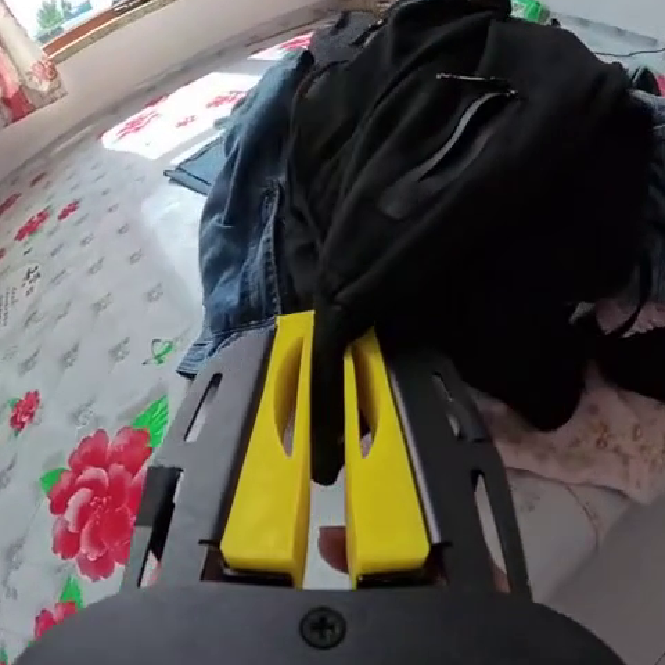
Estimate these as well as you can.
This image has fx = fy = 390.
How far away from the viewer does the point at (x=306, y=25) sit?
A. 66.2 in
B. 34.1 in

A

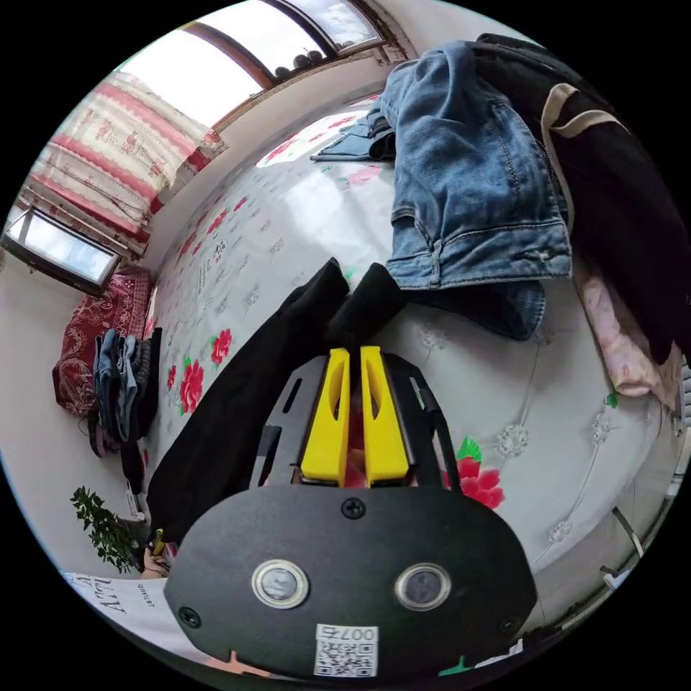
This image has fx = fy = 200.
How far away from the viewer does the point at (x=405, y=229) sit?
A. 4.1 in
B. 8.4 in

B

